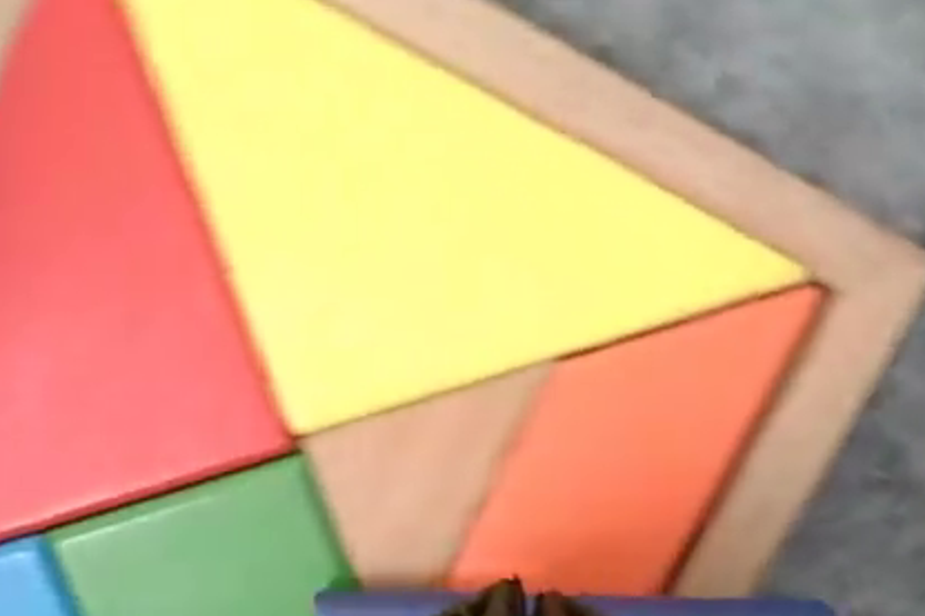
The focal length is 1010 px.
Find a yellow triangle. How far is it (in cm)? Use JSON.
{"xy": [419, 241], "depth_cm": 12.6}
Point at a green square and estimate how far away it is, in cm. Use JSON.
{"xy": [192, 581], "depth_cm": 13.5}
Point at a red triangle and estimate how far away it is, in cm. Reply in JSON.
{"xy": [74, 374], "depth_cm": 12.8}
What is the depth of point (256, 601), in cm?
13.5
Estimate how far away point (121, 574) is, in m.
0.13
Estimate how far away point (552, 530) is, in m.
0.13
